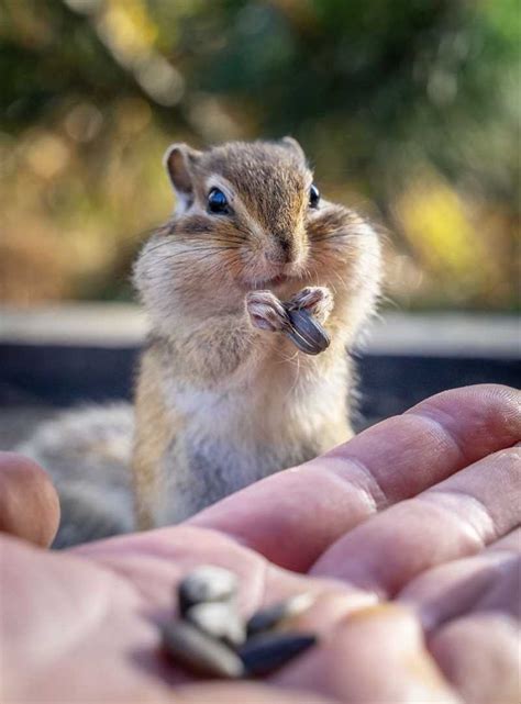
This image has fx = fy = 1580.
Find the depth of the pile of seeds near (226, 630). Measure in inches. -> Somewhere near 10.3 inches.
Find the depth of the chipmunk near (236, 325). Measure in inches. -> Somewhere near 14.1 inches.
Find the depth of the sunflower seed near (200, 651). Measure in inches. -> Somewhere near 10.0 inches.
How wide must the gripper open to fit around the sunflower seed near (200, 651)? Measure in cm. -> That'd be about 0.6 centimeters.
